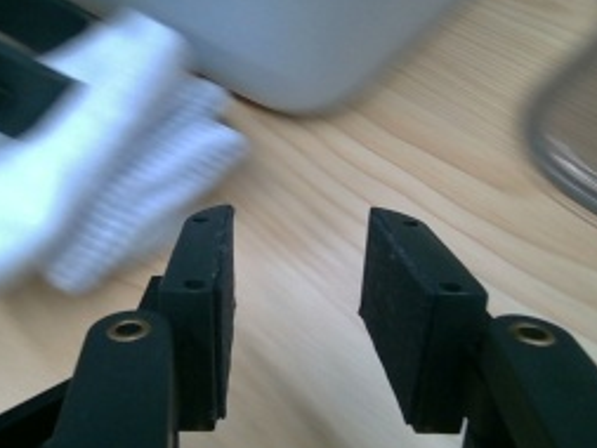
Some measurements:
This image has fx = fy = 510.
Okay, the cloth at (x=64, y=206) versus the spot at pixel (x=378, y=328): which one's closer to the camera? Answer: Between the cloth at (x=64, y=206) and the spot at pixel (x=378, y=328), the one that comes first in depth is the spot at pixel (x=378, y=328).
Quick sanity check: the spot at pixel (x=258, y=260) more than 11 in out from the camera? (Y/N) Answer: N.
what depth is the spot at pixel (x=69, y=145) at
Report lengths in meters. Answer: The spot at pixel (x=69, y=145) is at a depth of 0.143 m.
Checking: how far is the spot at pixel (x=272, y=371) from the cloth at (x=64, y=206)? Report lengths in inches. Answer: The estimated distance from the cloth at (x=64, y=206) to the spot at pixel (x=272, y=371) is 2.9 in.
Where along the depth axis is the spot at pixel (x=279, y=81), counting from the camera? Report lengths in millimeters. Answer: Measured from the camera, the spot at pixel (x=279, y=81) is 179 mm away.
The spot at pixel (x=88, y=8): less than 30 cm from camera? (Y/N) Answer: Y.
